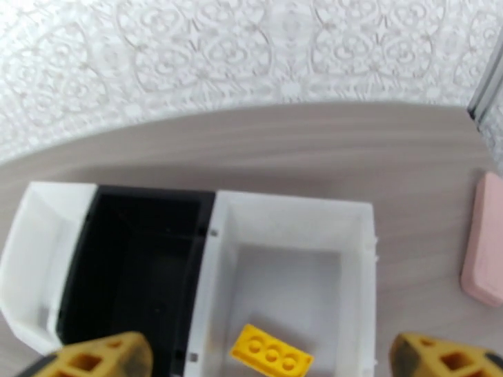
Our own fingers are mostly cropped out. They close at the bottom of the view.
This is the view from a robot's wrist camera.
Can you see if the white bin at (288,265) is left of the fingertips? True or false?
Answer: false
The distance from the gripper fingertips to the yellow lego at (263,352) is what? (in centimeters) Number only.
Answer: 14
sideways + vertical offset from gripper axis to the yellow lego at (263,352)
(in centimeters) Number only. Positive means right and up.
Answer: [-1, -11]
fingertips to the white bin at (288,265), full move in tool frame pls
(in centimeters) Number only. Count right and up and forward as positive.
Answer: [1, -8, 16]
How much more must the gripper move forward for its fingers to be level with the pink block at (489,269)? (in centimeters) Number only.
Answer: 12
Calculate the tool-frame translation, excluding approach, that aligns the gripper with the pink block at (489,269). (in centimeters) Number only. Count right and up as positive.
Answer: [22, -7]
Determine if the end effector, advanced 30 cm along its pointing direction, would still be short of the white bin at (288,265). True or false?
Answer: false
